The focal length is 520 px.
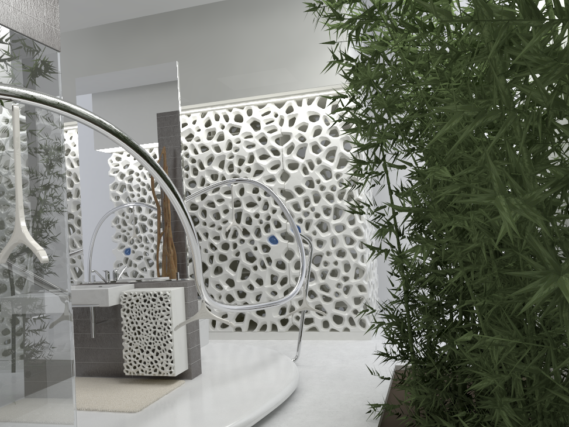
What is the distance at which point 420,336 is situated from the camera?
3779mm

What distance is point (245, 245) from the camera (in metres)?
6.90

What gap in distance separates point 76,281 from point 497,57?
7.38 metres

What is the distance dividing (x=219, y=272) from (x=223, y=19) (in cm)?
337

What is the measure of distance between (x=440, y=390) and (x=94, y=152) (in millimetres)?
3696

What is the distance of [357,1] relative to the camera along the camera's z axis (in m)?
3.03

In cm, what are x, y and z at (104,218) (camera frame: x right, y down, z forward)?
(-171, 5, 491)

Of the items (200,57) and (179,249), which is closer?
(179,249)

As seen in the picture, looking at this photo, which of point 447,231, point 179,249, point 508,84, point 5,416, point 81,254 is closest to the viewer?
point 508,84

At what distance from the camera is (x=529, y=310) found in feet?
5.08

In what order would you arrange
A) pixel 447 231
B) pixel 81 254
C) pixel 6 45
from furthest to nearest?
1. pixel 81 254
2. pixel 6 45
3. pixel 447 231

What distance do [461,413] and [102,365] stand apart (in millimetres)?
3448

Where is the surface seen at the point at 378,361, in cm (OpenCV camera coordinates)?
(97, 153, 534)

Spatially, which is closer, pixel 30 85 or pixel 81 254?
pixel 30 85

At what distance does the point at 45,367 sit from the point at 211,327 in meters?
4.27

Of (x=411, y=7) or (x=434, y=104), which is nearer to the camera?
(x=411, y=7)

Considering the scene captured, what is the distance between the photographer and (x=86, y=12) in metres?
5.87

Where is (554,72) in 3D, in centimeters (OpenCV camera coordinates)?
(60, -31, 116)

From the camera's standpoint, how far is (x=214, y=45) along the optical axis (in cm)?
665

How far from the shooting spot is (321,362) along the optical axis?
545 cm

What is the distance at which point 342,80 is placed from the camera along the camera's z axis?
6.18 metres

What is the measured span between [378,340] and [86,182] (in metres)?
3.82

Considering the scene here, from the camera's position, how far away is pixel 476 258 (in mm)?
2091
